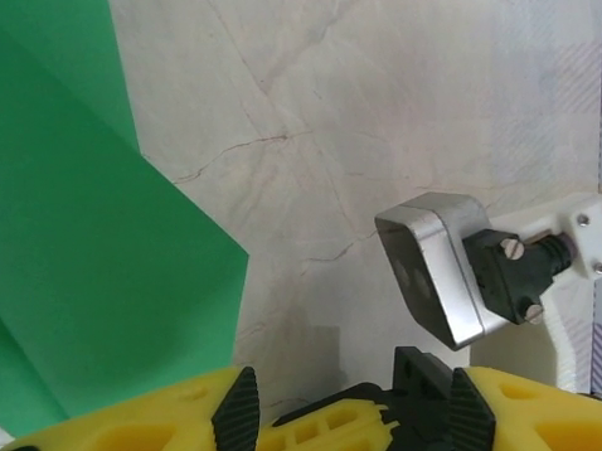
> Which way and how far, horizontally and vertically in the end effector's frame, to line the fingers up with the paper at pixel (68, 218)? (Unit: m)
Left by 0.065 m, up by 0.020 m
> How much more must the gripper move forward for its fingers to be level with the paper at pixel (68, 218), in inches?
1.3 in
